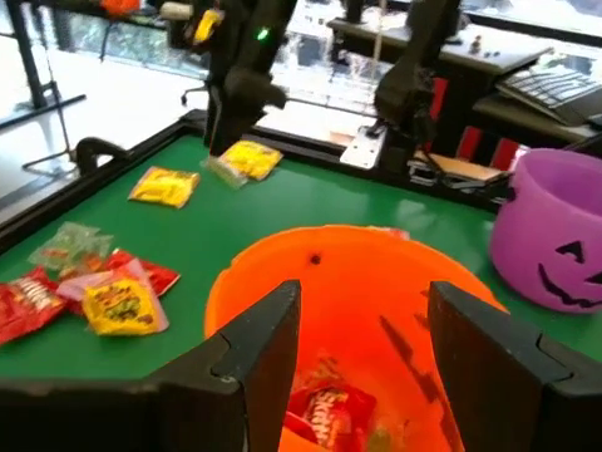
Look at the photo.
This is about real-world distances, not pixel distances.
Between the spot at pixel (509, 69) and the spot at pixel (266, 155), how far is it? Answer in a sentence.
In the real scene, the spot at pixel (266, 155) and the spot at pixel (509, 69) are separated by 62 centimeters, point to point.

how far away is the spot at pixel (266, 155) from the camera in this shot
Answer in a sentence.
The range from the camera to the spot at pixel (266, 155) is 65 centimeters.

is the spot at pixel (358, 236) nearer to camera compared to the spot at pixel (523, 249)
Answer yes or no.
yes

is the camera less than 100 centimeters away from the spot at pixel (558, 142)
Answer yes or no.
yes

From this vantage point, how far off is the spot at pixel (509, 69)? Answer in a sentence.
Looking through the camera, the spot at pixel (509, 69) is about 89 centimeters away.

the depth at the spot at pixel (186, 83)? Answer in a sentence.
Looking through the camera, the spot at pixel (186, 83) is about 344 centimeters away.

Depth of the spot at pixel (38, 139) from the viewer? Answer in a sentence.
Measured from the camera, the spot at pixel (38, 139) is 238 centimeters away.

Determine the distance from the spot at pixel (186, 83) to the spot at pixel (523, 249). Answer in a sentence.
Taking depth into account, the spot at pixel (186, 83) and the spot at pixel (523, 249) are 346 centimeters apart.

